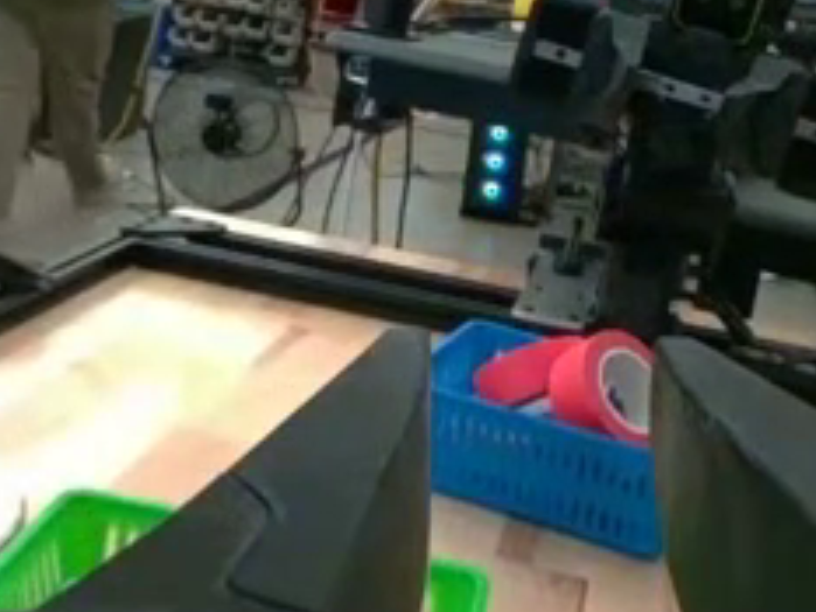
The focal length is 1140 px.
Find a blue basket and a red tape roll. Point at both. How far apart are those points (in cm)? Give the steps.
Blue basket: at (520, 466), depth: about 50.9 cm
Red tape roll: at (597, 382), depth: about 51.5 cm
Difference in the image plane: about 5.1 cm
Depth difference = 51.5 - 50.9 = 0.6 cm
Total distance = sqrt(difference in the image plane^2 + depth difference^2) = sqrt(5.1^2 + 0.6^2) = 5.1 cm
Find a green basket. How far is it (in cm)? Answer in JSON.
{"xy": [92, 522], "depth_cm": 37.3}
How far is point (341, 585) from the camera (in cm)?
6.4
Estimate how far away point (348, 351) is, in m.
0.637
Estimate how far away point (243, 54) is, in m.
3.567
